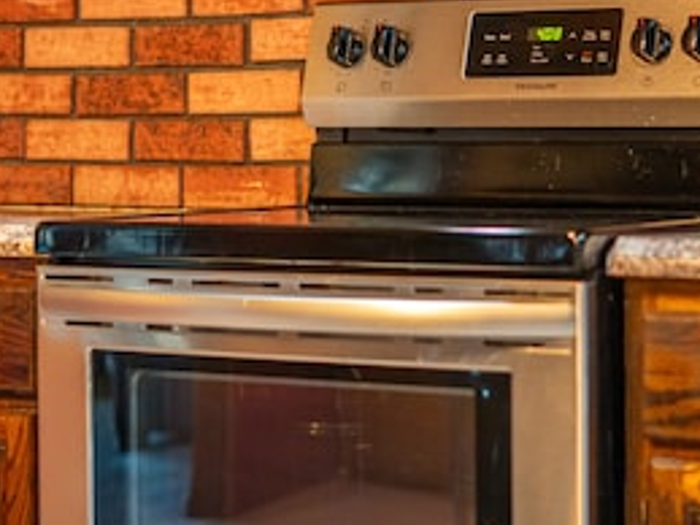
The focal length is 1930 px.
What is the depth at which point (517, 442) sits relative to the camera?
6.97 feet

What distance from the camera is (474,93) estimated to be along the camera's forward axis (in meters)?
2.65

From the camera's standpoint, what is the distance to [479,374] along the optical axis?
7.04ft

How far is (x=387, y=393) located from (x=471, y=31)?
2.20 ft

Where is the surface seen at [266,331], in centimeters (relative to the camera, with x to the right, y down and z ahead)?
(-10, 8, 228)

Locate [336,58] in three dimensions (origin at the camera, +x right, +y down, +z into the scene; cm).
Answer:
(-2, -30, 279)

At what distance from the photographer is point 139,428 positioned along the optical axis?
7.90 feet

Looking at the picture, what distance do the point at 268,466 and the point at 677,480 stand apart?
19.9 inches

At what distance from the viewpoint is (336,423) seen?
2.27 meters

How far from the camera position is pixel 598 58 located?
2.58 meters

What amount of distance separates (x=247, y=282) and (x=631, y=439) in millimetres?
491

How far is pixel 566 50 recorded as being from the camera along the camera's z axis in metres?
2.60

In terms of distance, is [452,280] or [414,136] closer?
[452,280]

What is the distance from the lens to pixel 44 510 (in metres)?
2.47

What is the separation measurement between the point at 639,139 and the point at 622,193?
0.08m

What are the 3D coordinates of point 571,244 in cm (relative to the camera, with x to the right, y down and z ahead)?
(24, -2, 207)

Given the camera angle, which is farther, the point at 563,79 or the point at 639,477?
the point at 563,79

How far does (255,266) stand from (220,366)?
0.46 ft

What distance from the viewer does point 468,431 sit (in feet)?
7.14

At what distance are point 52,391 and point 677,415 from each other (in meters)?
0.82

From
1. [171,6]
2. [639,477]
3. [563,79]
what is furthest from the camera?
[171,6]

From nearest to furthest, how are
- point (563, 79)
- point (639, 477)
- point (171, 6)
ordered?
point (639, 477)
point (563, 79)
point (171, 6)

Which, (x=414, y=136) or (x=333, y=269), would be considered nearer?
(x=333, y=269)
